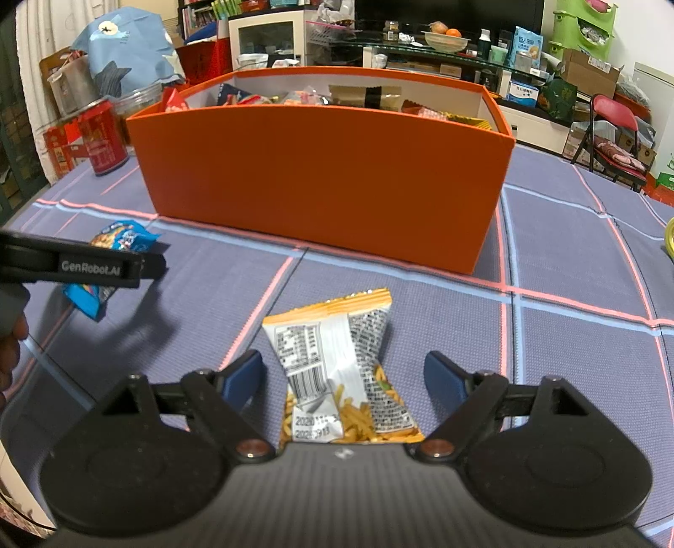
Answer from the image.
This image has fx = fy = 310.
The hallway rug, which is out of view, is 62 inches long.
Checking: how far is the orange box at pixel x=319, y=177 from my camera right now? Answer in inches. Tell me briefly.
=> About 7.2 in.
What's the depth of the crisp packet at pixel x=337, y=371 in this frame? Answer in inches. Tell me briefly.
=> Somewhere near 5.0 in.
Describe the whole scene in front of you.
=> A table with a bluish-grey checked cloth holds a large orange box with assorted packets inside, and a couple of small snack packets lie outside it. A gripper reaches in from the bottom edge, and another device enters from the left. Behind the table is a cluttered room with shelves, a dark screen, a bowl of fruit and a red chair.
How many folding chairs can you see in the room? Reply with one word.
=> One
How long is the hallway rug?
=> The hallway rug is 62 inches long.
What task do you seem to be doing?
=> Picking up snack packets
